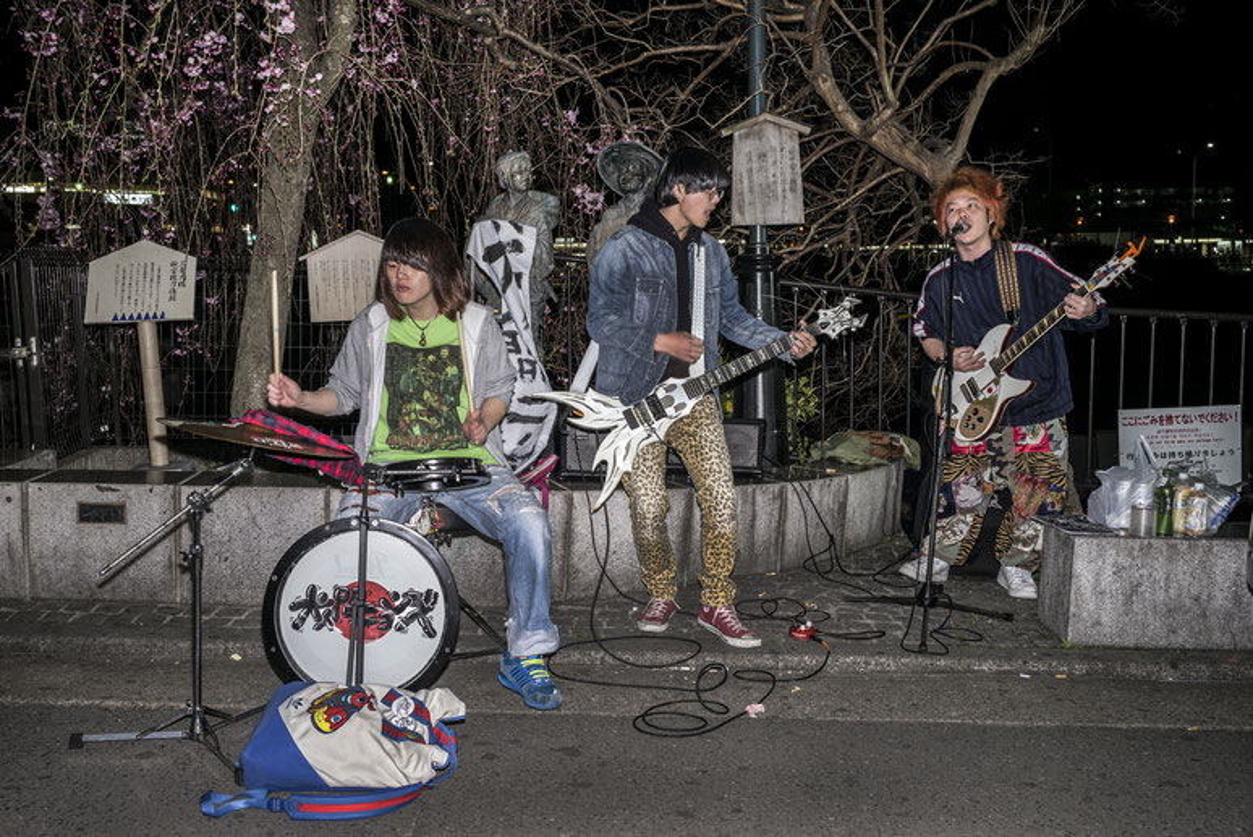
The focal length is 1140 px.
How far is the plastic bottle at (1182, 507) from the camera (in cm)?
523.4
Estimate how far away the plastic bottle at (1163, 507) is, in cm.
528.1
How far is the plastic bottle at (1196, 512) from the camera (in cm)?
521.5
